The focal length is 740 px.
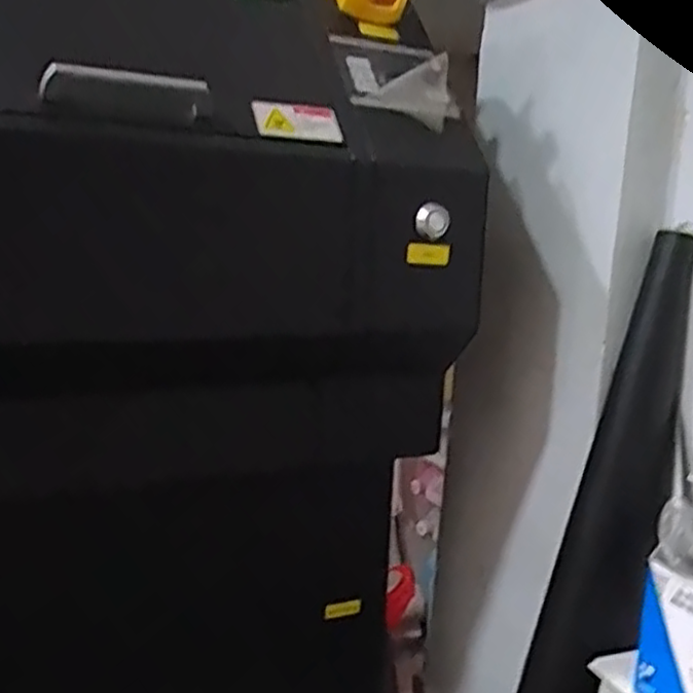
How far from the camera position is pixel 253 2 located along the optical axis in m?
0.646

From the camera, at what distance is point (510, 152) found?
81.8 cm

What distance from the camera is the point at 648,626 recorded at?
0.608 meters

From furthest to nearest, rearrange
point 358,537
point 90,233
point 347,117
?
point 358,537, point 347,117, point 90,233

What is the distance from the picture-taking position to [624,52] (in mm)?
674

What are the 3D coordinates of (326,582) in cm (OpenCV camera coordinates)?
(-2.1, 25.3, 79.0)

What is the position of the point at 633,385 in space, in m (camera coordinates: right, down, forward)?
(0.270, 0.036, 0.692)

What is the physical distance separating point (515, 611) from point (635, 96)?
1.712 ft

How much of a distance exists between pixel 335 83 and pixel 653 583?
49.6cm

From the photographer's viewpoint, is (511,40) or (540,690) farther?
(511,40)

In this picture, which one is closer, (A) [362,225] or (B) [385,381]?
(A) [362,225]

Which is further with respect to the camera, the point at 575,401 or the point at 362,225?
the point at 575,401

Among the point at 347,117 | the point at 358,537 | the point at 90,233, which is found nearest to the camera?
the point at 90,233

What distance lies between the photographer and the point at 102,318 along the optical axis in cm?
56.2

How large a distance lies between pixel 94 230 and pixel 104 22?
142 millimetres

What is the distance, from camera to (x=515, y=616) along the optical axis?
77.1cm

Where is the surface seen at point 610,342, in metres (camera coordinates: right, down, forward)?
(0.252, -0.003, 0.705)

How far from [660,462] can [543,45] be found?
1.446 feet

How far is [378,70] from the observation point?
0.663 metres

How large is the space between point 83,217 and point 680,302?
0.513 m

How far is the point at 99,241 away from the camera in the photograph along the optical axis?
0.530 m

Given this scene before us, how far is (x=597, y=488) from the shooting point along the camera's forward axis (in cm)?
70.1
